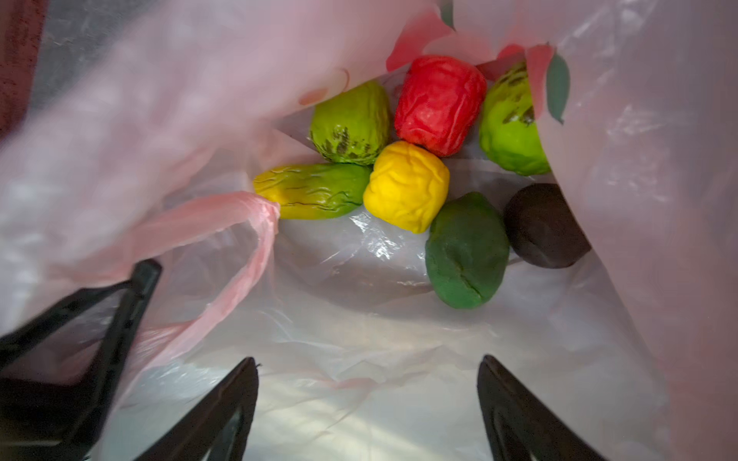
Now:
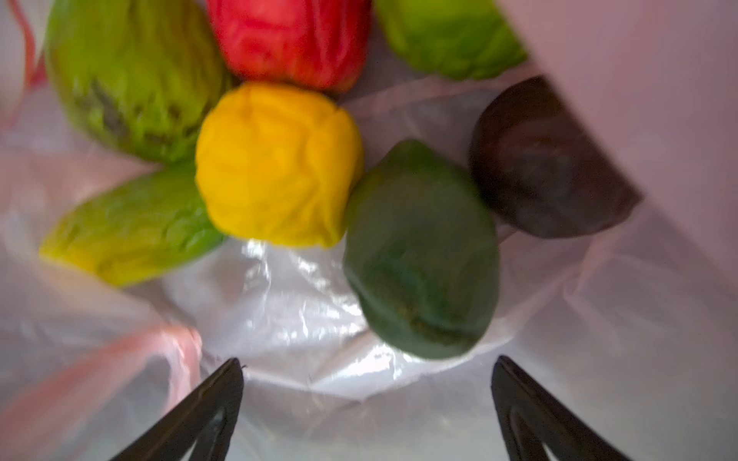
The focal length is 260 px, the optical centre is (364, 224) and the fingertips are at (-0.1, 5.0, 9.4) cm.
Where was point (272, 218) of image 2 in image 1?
[403, 210]
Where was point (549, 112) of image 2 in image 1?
[549, 206]
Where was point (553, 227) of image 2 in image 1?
[537, 260]
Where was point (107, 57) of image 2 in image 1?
[355, 120]
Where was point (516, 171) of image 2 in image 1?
[526, 226]
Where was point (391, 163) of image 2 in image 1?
[467, 200]
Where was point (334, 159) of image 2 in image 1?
[441, 191]
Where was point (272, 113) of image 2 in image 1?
[419, 162]
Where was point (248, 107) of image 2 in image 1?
[408, 156]
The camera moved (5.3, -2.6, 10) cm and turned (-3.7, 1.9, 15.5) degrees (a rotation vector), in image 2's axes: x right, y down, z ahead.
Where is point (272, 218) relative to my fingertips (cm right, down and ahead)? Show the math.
Match in image 1: (403, 210)
Lens distortion: small
Corrected for the turn = (403, 210) rotated by (3.7, -1.9, -15.5) degrees = (387, 185)
Parallax in x = 387 − 272 = 115 px
Pixels from centre = 387 − 364 = 23 px
Depth = (focal length × move right − pixels from centre × move ahead) / parallax = (260 × 5.3 − 23 × 10) / 115 = (1378 − 230) / 115 = 1148 / 115 = 10.0 cm
Right of the camera = (x − centre x) × depth / focal length = (272 − 364) × 10.0 / 260 = -3.5 cm
Down from the camera = (y − centre y) × depth / focal length = (218 − 224) × 10.0 / 260 = -0.2 cm
From the fingertips = (right, down, depth) − fingertips = (-3.5, -0.2, 10.0) − (-0.1, 5.0, 9.4) = (-3.4, -5.2, 0.6) cm
Would closing now pinch that exact spot? no
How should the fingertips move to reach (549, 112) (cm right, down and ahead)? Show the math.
Match in image 1: (549, 206)
Lens distortion: small, but non-square pixels can throw off triangulation
Depth ≈ 9.0 cm
Right of the camera ≈ 6.4 cm
Down from the camera ≈ -3.6 cm
From the fingertips = (right, down, depth) − fingertips = (6.4, -3.6, 9.0) − (-0.1, 5.0, 9.4) = (6.5, -8.6, -0.4) cm
Would closing now pinch that exact spot? no
